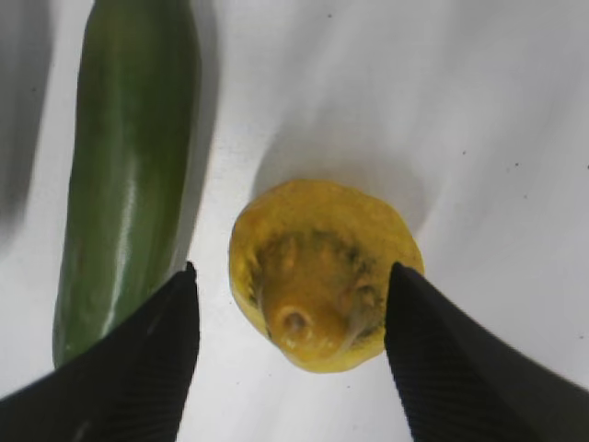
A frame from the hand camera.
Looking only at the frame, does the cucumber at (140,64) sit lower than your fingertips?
No.
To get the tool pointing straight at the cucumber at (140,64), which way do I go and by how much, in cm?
The offset is 4.6 cm left and 5.4 cm up.
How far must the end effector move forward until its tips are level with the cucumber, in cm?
4.9 cm in the pointing direction.
